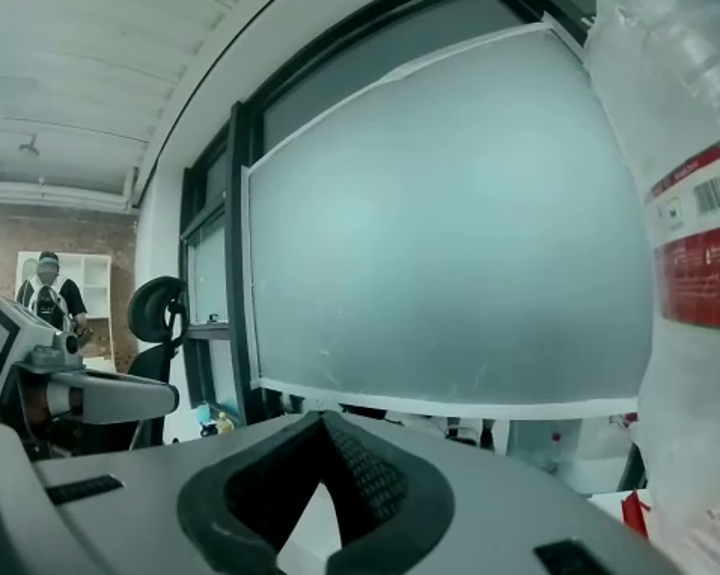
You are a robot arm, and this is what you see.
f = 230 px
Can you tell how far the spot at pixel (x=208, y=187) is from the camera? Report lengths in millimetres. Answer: 1719 millimetres, roughly.
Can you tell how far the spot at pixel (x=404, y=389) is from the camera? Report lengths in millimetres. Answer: 711 millimetres, roughly.
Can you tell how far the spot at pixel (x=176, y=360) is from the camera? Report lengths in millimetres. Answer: 1439 millimetres, roughly.
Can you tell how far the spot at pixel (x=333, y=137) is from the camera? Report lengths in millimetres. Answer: 894 millimetres, roughly.
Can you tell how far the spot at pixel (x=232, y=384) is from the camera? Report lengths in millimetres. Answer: 1410 millimetres, roughly.
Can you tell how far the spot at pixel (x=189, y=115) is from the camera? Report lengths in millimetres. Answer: 1178 millimetres, roughly.
